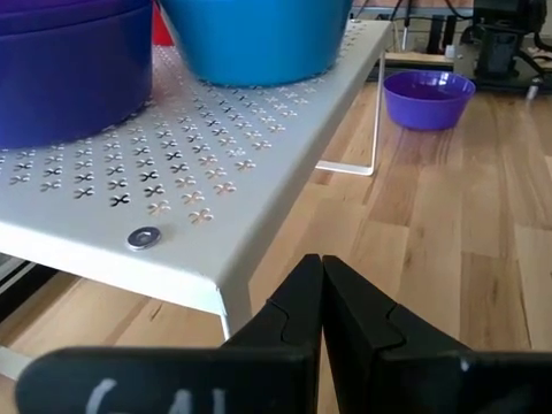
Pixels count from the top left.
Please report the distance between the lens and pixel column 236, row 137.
The camera is 17.0 cm from pixel column 236, row 137.

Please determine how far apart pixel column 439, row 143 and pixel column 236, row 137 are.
About 36.8 cm.

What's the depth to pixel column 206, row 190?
Looks like 13.8 cm.

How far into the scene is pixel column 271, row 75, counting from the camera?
20.9 cm, roughly.

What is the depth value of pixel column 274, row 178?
About 14.1 cm from the camera.

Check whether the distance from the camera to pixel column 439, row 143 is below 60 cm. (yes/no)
Yes

